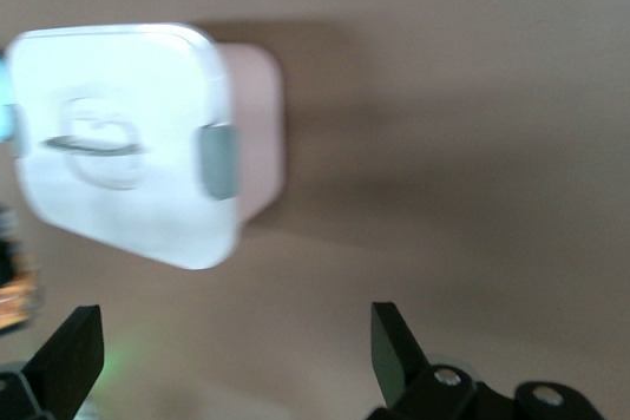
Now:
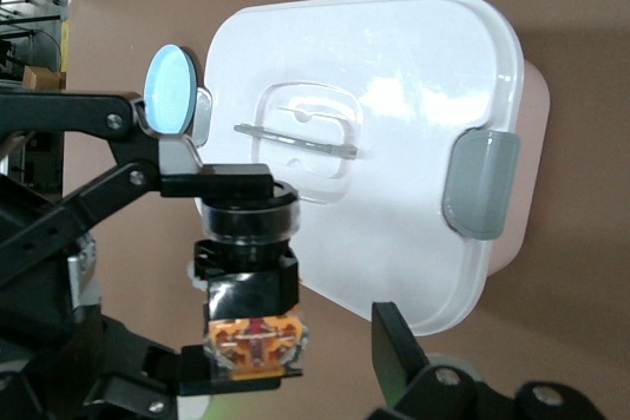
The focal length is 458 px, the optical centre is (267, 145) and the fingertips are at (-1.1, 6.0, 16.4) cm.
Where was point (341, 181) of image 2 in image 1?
[138, 170]
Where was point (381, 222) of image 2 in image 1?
[169, 197]
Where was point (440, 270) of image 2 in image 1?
[208, 224]
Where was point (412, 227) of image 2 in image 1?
[187, 198]
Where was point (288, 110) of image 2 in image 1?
[85, 119]
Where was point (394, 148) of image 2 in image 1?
[164, 143]
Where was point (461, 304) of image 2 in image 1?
[226, 242]
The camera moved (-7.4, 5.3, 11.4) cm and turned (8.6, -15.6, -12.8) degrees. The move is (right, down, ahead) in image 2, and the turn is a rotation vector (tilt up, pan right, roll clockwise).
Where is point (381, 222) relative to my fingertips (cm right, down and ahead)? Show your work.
Match in image 1: (169, 197)
Lens distortion: small
Without the rotation = (169, 197) rotated by (-8.6, 15.6, 12.8) degrees = (277, 257)
Disparity in x = 277 − 381 = -104 px
Pixels from centre = 277 − 267 = 10 px
Depth = (focal length × move right − pixels from centre × move ahead) ÷ disparity = (458 × (-7.4) − 10 × 11.4) ÷ (-104) = (-3389.2 − 114) ÷ (-104) = -3503.2 ÷ (-104) = 33.7 cm
Right of the camera = (x − centre x) × depth ÷ focal length = (381 − 267) × 33.7 ÷ 458 = 8.4 cm
Down from the camera = (y − centre y) × depth ÷ focal length = (222 − 145) × 33.7 ÷ 458 = 5.7 cm
Offset = (right, down, depth) − fingertips = (8.4, 5.7, 33.7) − (-1.1, 6.0, 16.4) = (9.5, -0.3, 17.3) cm
Between the fingers? no
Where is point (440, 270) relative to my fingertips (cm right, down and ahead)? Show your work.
Match in image 1: (208, 224)
Lens distortion: small
Without the rotation = (208, 224) rotated by (-8.6, 15.6, 12.8) degrees = (308, 295)
Disparity in x = 308 − 440 = -132 px
Pixels from centre = 308 − 267 = 41 px
Depth = (focal length × move right − pixels from centre × move ahead) ÷ disparity = (458 × (-7.4) − 41 × 11.4) ÷ (-132) = (-3389.2 − 467.4) ÷ (-132) = -3856.6 ÷ (-132) = 29.2 cm
Right of the camera = (x − centre x) × depth ÷ focal length = (440 − 267) × 29.2 ÷ 458 = 11.0 cm
Down from the camera = (y − centre y) × depth ÷ focal length = (270 − 145) × 29.2 ÷ 458 = 8.0 cm
Offset = (right, down, depth) − fingertips = (11.0, 8.0, 29.2) − (-1.1, 6.0, 16.4) = (12.1, 2.0, 12.8) cm
Between the fingers? no
